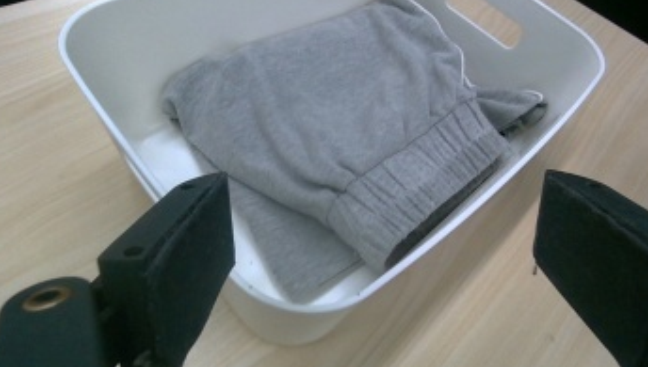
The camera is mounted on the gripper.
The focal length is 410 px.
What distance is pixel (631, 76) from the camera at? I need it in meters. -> 0.407 m
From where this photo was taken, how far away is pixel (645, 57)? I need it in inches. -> 17.0 in
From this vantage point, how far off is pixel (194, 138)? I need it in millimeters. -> 270 mm
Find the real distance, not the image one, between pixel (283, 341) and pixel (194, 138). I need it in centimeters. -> 14.0 cm
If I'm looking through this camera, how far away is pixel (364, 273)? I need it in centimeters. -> 25.0 cm
